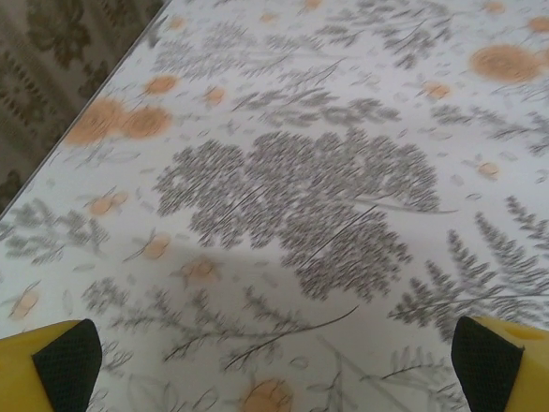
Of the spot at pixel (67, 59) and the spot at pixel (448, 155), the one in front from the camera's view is the spot at pixel (448, 155).
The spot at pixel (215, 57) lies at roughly 278 millimeters from the camera.
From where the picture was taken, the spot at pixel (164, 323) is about 168 millimeters away.
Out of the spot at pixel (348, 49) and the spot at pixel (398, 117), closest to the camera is the spot at pixel (398, 117).
